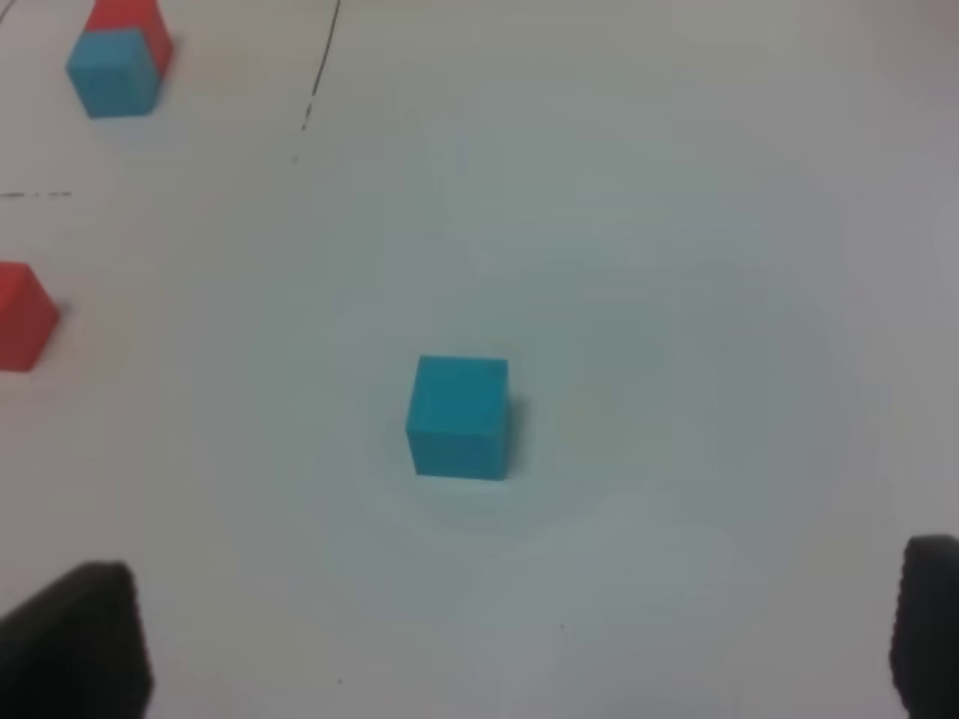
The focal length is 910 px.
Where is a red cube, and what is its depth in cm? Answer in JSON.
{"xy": [23, 315], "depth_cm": 45.0}
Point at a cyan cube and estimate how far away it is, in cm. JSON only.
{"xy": [460, 418], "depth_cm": 38.5}
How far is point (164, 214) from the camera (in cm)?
52.8
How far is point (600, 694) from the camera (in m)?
0.350
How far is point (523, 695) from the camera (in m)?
0.350
